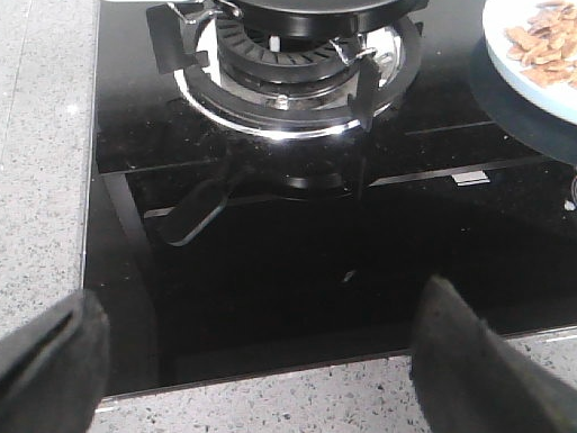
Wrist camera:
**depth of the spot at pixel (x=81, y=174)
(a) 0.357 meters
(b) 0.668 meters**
(a)

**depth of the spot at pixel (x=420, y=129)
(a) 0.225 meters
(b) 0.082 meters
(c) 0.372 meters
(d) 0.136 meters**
(c)

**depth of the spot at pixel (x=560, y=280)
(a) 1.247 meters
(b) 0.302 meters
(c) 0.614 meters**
(b)

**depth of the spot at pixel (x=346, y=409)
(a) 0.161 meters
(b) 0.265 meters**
(b)

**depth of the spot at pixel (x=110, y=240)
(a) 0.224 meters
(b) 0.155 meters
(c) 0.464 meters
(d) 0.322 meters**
(d)

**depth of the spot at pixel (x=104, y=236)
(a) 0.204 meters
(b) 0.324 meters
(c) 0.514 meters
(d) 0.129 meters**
(b)

